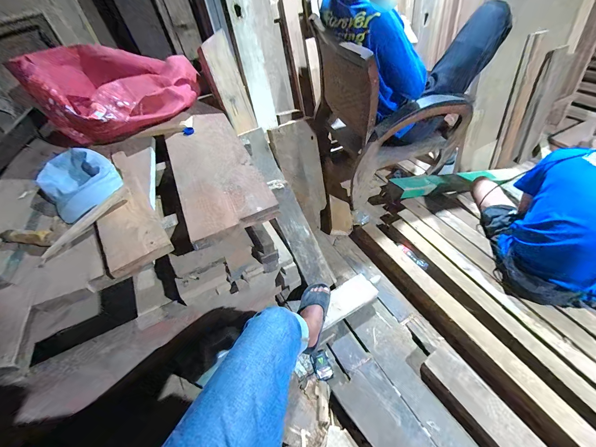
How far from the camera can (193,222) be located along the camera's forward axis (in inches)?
23.63

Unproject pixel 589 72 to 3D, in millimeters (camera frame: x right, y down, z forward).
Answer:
(2062, -1068, 1854)

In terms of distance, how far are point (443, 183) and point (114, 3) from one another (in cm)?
156.2

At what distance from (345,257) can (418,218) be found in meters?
0.406

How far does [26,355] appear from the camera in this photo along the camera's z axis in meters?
0.601

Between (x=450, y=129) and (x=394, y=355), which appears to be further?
(x=450, y=129)

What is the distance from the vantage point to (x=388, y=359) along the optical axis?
102.1 cm

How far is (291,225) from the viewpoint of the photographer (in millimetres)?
993

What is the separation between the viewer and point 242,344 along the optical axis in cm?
50.9

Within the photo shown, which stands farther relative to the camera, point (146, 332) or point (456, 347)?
point (456, 347)

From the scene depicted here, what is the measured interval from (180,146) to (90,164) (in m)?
0.238

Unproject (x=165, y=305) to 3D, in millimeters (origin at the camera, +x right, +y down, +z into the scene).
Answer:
(-359, 221, 708)

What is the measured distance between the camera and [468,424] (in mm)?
871

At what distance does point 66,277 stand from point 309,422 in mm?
853

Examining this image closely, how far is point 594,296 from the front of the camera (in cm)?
91.0

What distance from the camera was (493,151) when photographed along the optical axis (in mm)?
1518

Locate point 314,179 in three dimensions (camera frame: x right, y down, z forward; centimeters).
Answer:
(8.4, -22.8, 136.8)

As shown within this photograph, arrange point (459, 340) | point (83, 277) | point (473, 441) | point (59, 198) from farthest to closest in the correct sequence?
point (459, 340) > point (473, 441) > point (59, 198) > point (83, 277)

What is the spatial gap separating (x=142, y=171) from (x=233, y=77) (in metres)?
0.454

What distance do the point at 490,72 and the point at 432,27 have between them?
0.543 metres

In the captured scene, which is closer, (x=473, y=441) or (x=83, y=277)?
(x=83, y=277)

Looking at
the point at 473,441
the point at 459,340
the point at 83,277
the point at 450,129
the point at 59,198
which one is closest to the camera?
the point at 83,277

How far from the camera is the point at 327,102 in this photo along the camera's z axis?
4.467ft
